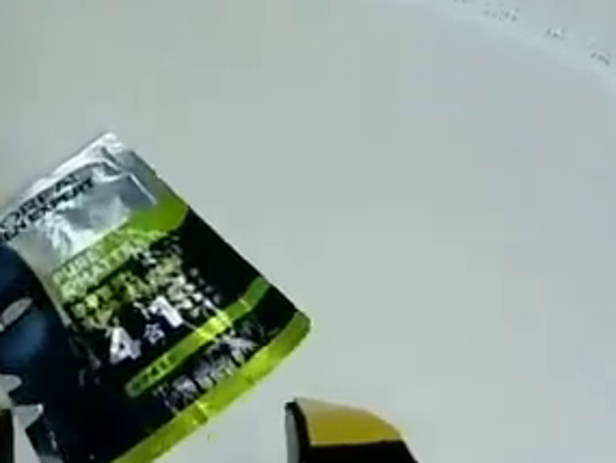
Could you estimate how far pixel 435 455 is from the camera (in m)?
0.150

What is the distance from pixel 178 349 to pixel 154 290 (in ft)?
0.094

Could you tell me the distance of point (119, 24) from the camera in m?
0.303

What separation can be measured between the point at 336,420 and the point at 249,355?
0.270 ft

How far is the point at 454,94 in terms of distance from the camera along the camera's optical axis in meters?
0.251

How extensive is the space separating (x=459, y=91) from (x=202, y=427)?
220 millimetres

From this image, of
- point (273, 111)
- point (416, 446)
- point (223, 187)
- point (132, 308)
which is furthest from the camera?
point (273, 111)

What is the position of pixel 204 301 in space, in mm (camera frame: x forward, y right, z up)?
(180, -41, -29)

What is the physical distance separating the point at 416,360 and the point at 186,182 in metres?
0.134

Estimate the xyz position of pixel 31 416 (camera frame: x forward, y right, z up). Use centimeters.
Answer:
(14.8, -10.5, -7.8)

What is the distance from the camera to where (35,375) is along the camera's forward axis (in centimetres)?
15.8

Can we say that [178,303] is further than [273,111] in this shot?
No

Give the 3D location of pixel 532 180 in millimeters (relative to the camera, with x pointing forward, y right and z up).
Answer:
(218, 120, 23)

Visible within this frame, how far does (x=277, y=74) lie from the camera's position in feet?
0.855

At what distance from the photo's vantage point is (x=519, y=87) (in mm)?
256

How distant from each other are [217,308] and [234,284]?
0.041ft

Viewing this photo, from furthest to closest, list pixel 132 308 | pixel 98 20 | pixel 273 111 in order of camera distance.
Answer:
pixel 98 20 > pixel 273 111 > pixel 132 308

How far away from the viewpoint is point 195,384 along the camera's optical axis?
0.162 m

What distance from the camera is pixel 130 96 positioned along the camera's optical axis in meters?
0.254

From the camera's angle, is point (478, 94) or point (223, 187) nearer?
point (223, 187)

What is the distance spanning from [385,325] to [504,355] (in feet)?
0.176

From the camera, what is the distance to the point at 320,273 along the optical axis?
0.190m

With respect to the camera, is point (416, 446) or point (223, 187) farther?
point (223, 187)
